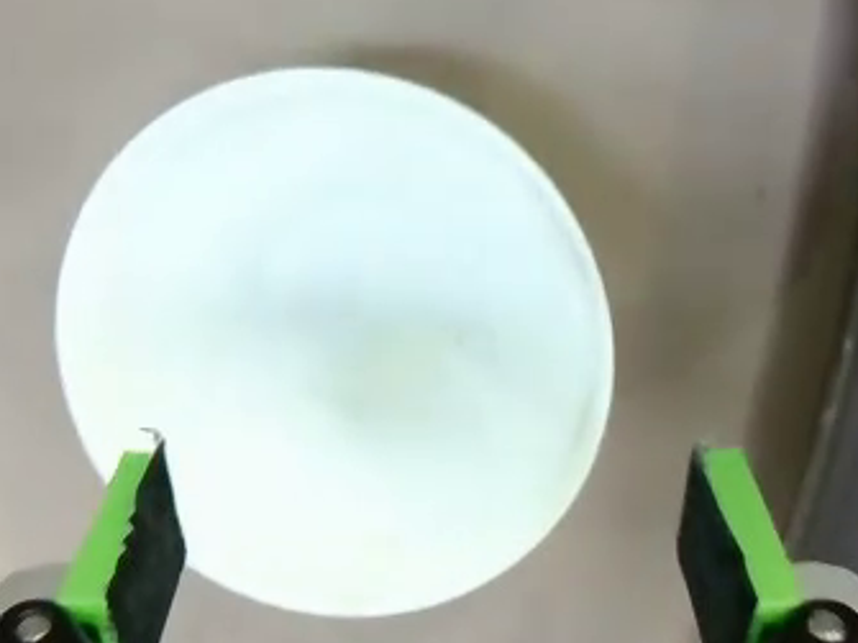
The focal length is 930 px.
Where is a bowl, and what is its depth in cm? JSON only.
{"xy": [334, 336], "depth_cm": 18.4}
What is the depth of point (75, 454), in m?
0.248
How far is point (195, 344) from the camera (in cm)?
18.6
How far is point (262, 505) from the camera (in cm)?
19.0
